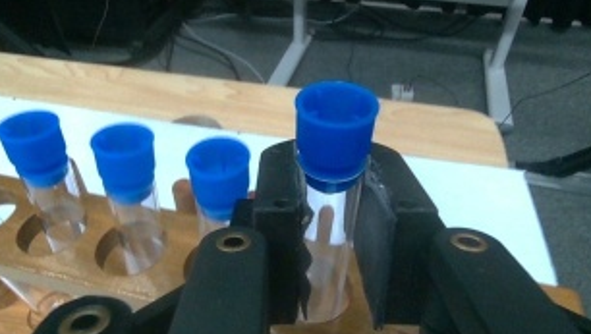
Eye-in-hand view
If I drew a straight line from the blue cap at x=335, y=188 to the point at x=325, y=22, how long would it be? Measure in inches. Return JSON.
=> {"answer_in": 75.2}
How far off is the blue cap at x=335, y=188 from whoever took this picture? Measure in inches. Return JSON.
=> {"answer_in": 2.9}
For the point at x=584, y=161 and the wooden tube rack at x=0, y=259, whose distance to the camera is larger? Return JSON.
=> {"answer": "point at x=584, y=161"}
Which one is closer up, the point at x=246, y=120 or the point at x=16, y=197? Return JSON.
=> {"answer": "point at x=16, y=197"}
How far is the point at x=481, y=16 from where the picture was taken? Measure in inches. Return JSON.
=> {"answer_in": 75.2}
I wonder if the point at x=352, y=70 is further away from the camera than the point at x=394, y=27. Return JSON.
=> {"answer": false}
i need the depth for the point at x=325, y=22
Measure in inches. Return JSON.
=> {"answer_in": 73.4}
